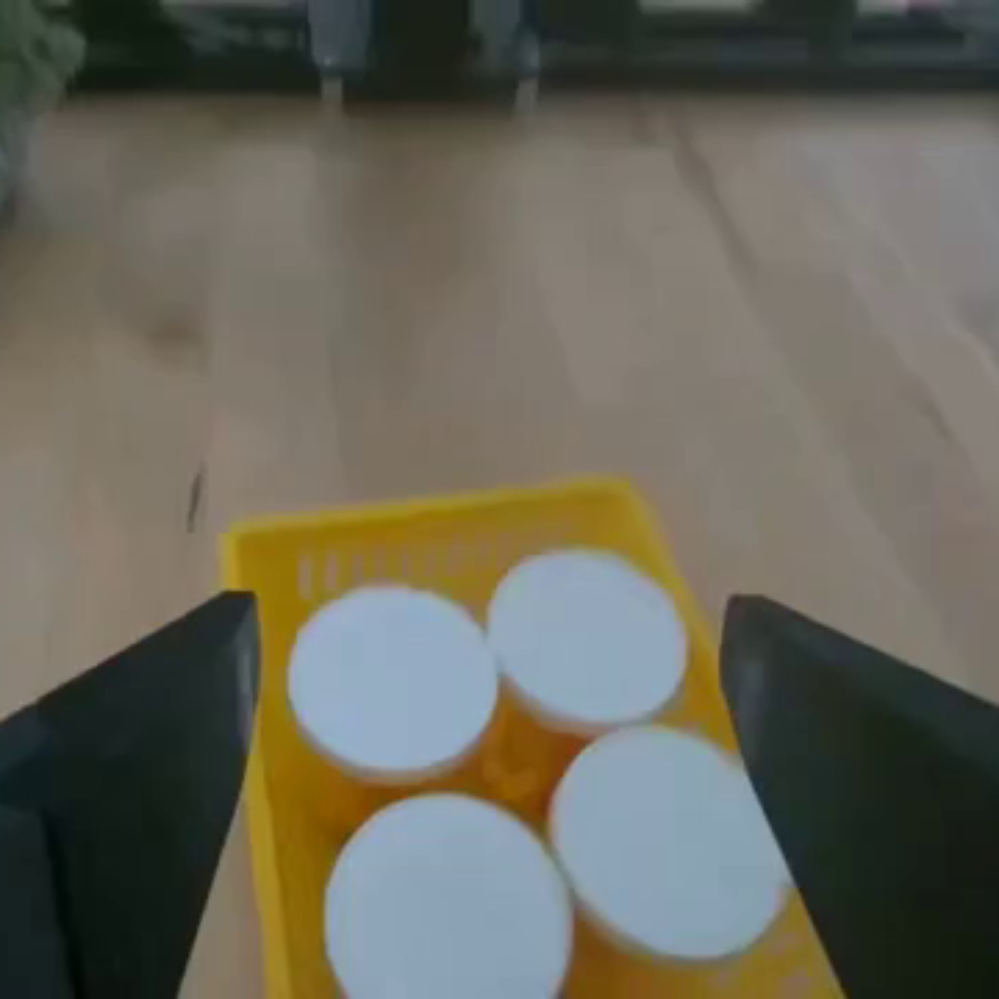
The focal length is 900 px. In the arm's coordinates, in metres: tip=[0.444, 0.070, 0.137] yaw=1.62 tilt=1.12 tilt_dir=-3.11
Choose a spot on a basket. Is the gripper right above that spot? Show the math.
Basket: pixel (442, 542)
Spot straight below the gripper: (447, 879)
Offset right in the picture ~ 0.003 m
Offset up in the picture ~ 0.096 m
Picture right, in the arm's axes = (cos(yaw), sin(yaw)) = (cos(1.62), sin(1.62)) = (-0.049, 0.999)
Picture up, in the arm's axes = (-sin(yaw), cos(yaw)) = (-0.999, -0.049)
Move = offset right * picture right + offset up * picture up = 0.003 * (-0.049, 0.999) + 0.096 * (-0.999, -0.049) = (-0.096, -0.002) m
Target = tip + move = (0.444, 0.070) + (-0.096, -0.002) = (0.348, 0.068) m
Distance to move = sqrt((-0.096)**2 + (-0.002)**2) = 0.096 m
Lined up (within 0.02 m)? 0.096 >= 0.02, so no
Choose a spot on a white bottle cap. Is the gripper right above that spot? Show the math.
White bottle cap: pixel (392, 661)
Spot straight below the gripper: (447, 879)
Offset right in the picture ~ -0.011 m
Offset up in the picture ~ 0.046 m
Picture right, in the arm's axes = (cos(yaw), sin(yaw)) = (cos(1.62), sin(1.62)) = (-0.049, 0.999)
Picture up, in the arm's axes = (-sin(yaw), cos(yaw)) = (-0.999, -0.049)
Move = offset right * picture right + offset up * picture up = -0.011 * (-0.049, 0.999) + 0.046 * (-0.999, -0.049) = (-0.045, -0.013) m
Target = tip + move = (0.444, 0.070) + (-0.045, -0.013) = (0.399, 0.057) m
Distance to move = sqrt((-0.045)**2 + (-0.013)**2) = 0.047 m
Lined up (within 0.02 m)? 0.047 >= 0.02, so no
